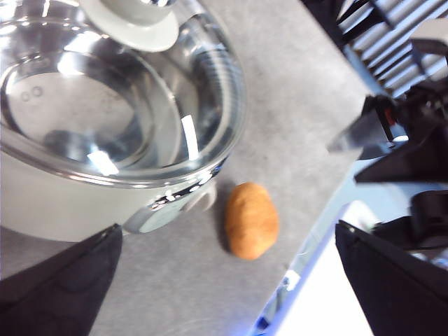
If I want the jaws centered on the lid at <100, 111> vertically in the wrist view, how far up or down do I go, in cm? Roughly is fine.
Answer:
1 centimetre up
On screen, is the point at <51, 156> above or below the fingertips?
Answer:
above
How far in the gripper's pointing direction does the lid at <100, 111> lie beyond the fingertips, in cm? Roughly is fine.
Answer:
approximately 22 centimetres
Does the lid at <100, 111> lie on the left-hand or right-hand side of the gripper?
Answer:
left
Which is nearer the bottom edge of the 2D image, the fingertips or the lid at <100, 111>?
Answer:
the fingertips
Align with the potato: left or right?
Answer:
right
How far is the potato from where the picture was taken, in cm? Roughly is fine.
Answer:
approximately 37 centimetres
